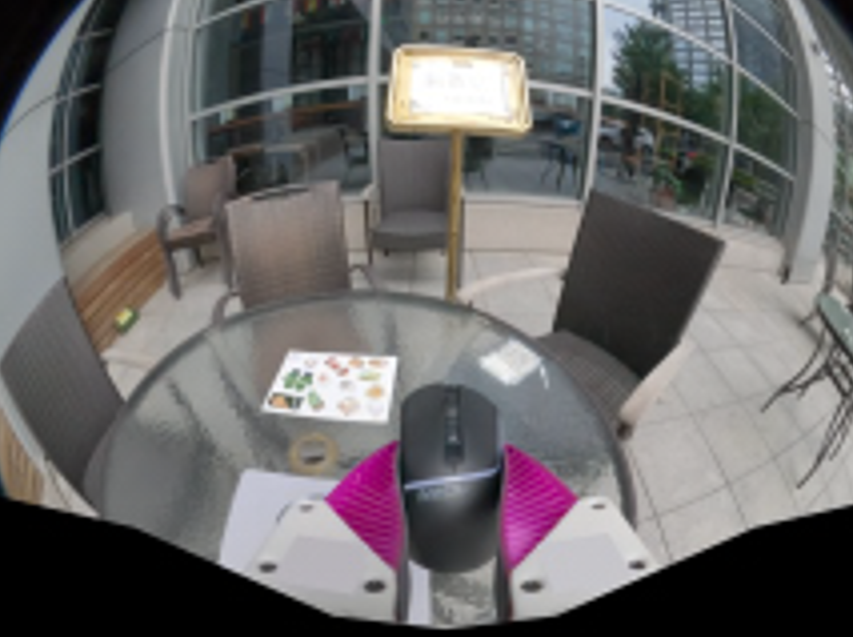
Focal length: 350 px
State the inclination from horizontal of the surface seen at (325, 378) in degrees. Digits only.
2
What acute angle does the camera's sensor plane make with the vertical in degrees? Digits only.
34
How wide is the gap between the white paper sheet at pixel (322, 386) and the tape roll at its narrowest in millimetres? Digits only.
38
